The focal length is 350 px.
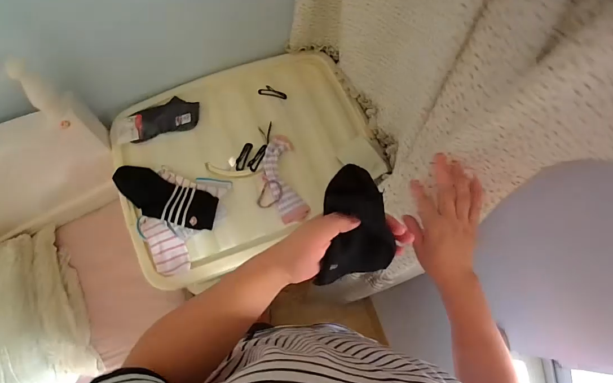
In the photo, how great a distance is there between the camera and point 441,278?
15.64 inches

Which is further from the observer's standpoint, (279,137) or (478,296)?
(279,137)

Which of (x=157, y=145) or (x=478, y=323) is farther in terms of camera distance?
(x=157, y=145)

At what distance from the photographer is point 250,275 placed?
0.342m

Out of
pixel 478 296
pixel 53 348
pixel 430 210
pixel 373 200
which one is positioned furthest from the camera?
pixel 53 348

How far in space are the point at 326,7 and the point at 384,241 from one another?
538 mm

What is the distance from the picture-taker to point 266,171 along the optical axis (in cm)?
70.0

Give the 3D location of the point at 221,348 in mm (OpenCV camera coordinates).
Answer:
(-92, 167, 338)

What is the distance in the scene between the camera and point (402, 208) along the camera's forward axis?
51.5cm

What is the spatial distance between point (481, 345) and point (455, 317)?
0.170 ft

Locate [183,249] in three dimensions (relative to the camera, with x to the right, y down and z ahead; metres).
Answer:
(-0.244, 0.111, 0.647)

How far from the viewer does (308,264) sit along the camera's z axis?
34.6cm

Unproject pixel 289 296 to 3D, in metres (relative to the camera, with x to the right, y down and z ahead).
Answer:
(-0.061, 0.380, 1.215)

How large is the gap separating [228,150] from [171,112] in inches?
6.63

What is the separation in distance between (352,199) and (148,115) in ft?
1.945

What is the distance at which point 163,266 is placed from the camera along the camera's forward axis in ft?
2.098

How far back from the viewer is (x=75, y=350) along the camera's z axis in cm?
75.4

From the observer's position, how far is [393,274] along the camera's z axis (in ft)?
1.990

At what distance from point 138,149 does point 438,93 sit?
2.044ft

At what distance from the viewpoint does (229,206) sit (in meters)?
0.686

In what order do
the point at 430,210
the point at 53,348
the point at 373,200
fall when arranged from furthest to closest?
the point at 53,348, the point at 430,210, the point at 373,200

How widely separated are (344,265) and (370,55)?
438mm
